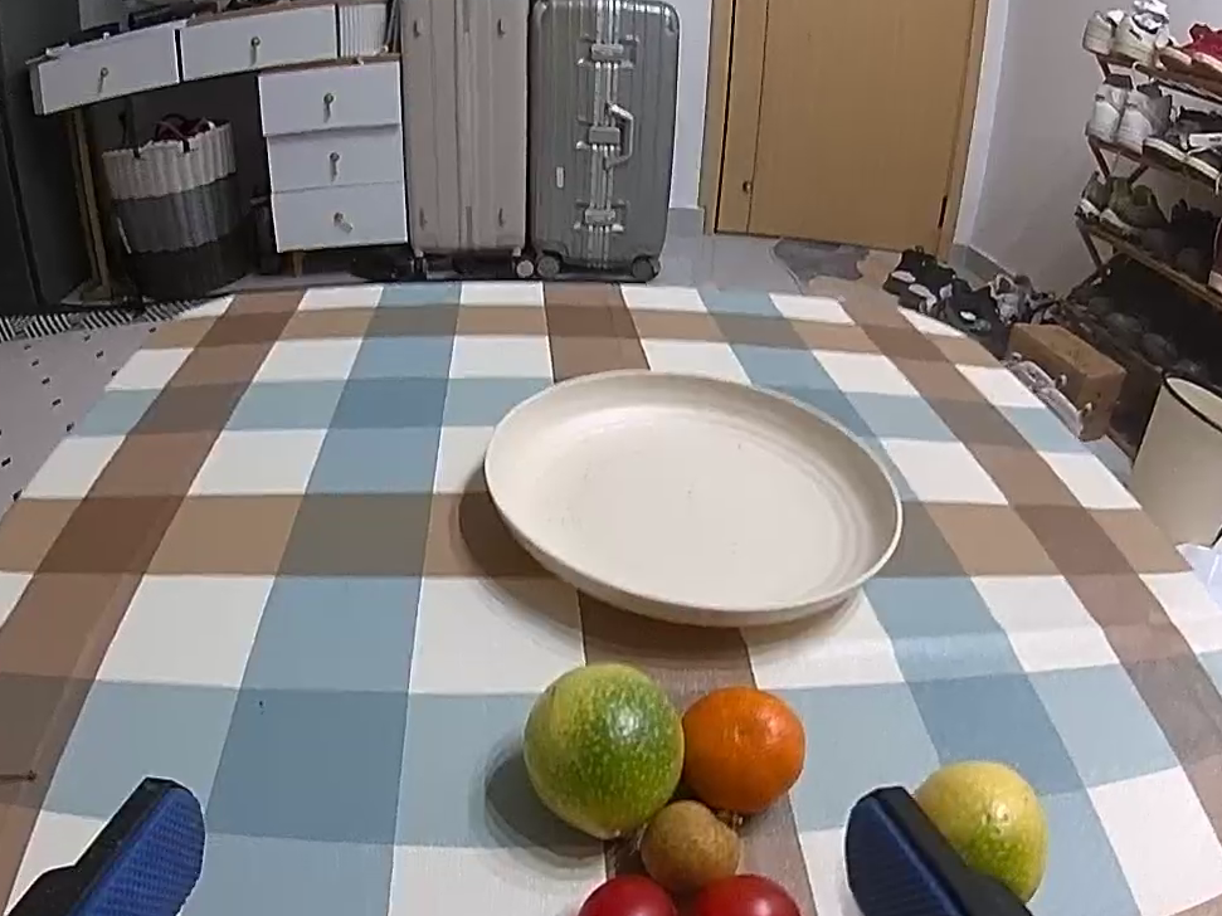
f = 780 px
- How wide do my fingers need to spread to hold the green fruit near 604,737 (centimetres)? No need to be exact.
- ~5 centimetres.
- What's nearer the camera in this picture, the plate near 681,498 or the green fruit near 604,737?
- The green fruit.
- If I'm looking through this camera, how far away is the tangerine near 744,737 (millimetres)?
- ~257 millimetres.
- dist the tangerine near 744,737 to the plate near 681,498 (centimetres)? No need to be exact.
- ~20 centimetres.
